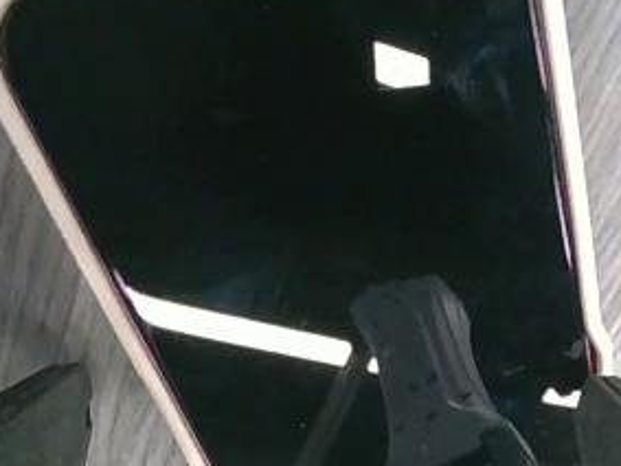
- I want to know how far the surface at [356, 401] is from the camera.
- 5.9 inches
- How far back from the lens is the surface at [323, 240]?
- 5.2 inches
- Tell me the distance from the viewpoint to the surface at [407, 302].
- 5.5 inches
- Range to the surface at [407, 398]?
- 5.9 inches
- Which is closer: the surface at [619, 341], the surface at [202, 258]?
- The surface at [202, 258]
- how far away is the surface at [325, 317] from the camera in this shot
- 5.5 inches
